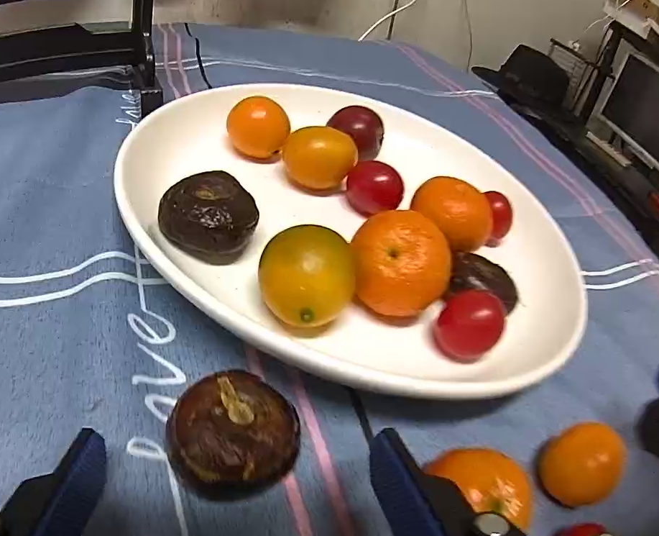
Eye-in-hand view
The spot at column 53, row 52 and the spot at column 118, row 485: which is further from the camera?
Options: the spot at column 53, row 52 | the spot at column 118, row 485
the spot at column 53, row 52
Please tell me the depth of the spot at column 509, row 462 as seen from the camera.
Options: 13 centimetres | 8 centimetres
13 centimetres
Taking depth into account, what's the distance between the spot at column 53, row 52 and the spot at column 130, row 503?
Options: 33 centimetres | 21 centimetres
33 centimetres
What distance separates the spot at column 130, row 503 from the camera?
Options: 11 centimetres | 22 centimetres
11 centimetres
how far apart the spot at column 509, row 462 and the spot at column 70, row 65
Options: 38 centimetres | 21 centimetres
38 centimetres
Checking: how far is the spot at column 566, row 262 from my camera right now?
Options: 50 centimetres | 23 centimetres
23 centimetres
